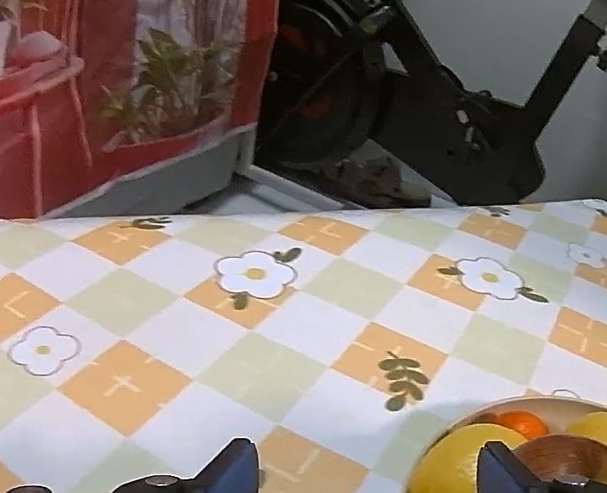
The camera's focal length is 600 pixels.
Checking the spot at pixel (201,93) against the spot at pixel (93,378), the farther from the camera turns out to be the spot at pixel (201,93).
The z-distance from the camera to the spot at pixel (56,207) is 981 millimetres.
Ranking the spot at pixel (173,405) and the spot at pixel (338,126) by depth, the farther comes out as the spot at pixel (338,126).
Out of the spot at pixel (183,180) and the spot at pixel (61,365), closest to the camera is the spot at pixel (61,365).
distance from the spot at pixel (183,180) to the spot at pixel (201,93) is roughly 190 millimetres
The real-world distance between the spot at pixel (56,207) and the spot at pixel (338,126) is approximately 693 millimetres.
